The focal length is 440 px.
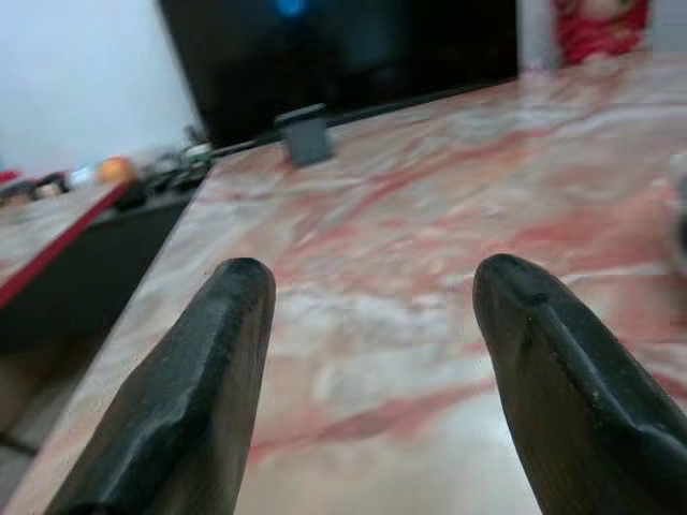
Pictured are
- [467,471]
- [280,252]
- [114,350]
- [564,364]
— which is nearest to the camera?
[564,364]

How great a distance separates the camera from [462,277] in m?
0.30

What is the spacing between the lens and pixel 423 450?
19.0 centimetres

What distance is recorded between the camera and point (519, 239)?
32.6cm

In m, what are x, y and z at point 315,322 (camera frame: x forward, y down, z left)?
(0.291, 0.043, 0.023)

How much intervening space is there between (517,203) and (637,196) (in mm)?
89

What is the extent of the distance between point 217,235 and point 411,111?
1.667ft

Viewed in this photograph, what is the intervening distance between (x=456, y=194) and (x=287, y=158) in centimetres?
38.5

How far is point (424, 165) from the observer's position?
529mm

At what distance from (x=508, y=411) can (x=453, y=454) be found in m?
0.11

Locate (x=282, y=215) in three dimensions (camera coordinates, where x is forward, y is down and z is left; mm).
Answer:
(492, -48, 75)

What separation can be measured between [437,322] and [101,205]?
2.438ft

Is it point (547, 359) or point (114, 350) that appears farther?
point (114, 350)

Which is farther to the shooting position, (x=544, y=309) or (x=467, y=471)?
(x=467, y=471)

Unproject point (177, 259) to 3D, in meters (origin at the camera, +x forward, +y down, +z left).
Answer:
(0.447, 0.001, 0.177)

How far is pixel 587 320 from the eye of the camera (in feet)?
0.23

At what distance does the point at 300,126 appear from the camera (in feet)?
2.15

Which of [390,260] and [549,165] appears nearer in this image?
[390,260]

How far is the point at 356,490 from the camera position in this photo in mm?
180

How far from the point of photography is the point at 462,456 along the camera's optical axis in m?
0.18

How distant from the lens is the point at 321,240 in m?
0.41

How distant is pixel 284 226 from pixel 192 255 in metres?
0.10

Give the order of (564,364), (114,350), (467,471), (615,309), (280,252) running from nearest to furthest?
(564,364), (467,471), (615,309), (114,350), (280,252)
